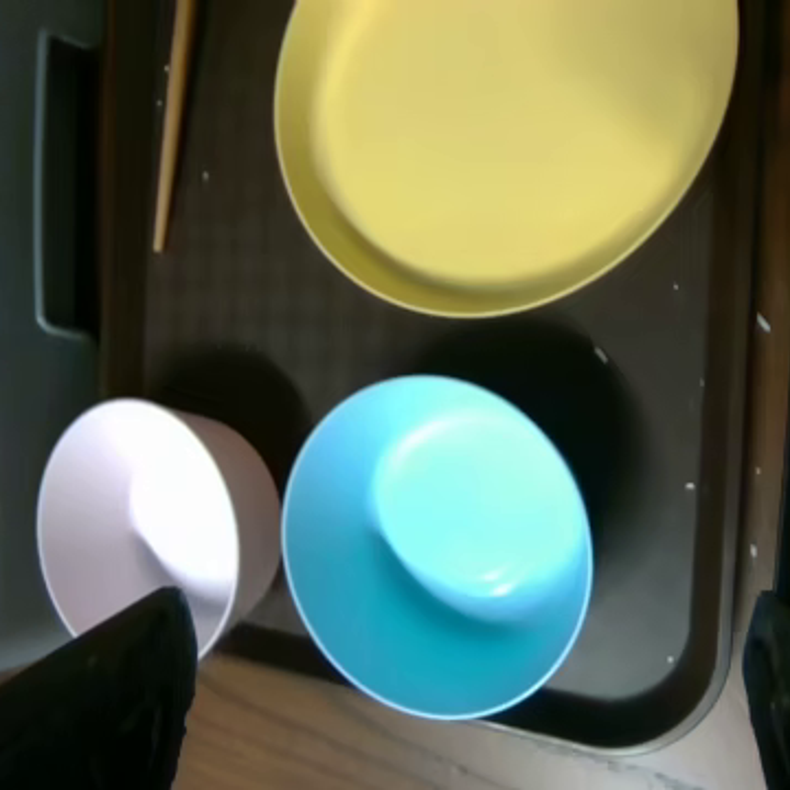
the black tray at <271, 339> horizontal offset from tool tip ... left by 9.0 centimetres
the blue bowl at <435, 523> lateral position vs fingertips ... left by 1.2 centimetres
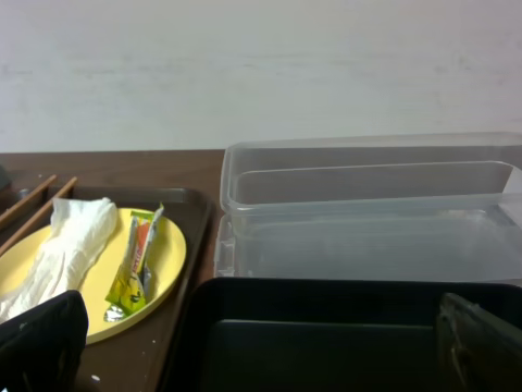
the pale-yellow plate at <5, 276> horizontal offset from tool tip ... left by 24.3 centimetres
the black tray at <276, 333> lateral position vs fingertips ... right by 1.6 centimetres
